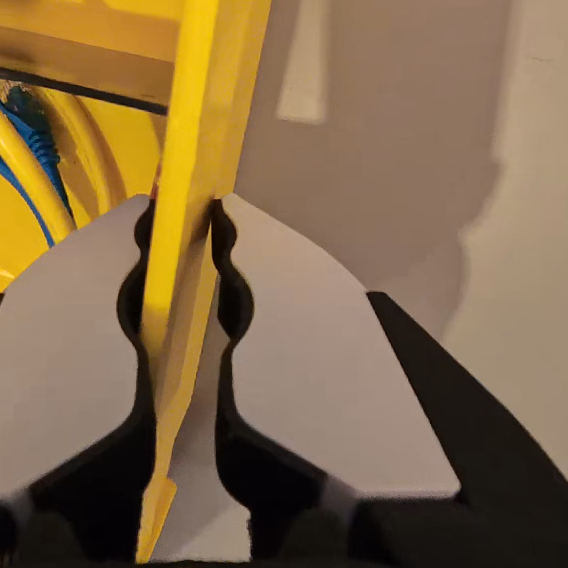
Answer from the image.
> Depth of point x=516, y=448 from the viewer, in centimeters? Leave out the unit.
7.8
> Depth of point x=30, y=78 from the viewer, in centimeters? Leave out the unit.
10.6
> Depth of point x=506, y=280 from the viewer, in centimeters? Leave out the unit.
18.3
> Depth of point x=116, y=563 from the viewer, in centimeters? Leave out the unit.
5.5
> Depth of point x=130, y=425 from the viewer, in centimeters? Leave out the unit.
7.1
